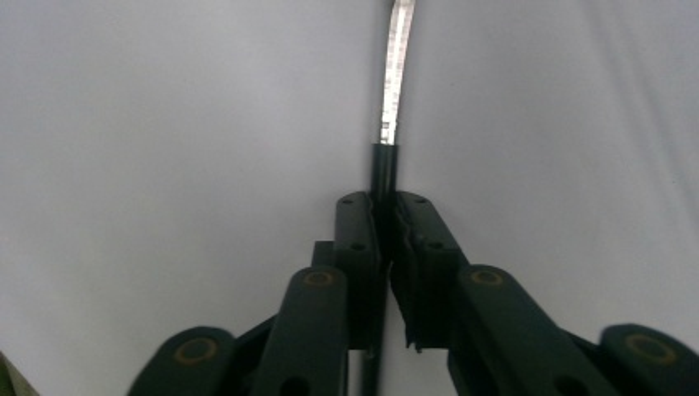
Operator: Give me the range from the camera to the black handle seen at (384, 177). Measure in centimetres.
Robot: 10.6 centimetres
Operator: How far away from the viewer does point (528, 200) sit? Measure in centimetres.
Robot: 10.9 centimetres
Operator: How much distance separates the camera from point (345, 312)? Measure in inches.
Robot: 2.4 inches
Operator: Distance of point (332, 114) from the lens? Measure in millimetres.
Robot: 104 millimetres
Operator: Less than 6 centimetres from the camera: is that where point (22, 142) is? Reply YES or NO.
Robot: NO
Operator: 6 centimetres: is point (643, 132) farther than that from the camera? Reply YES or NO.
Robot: YES
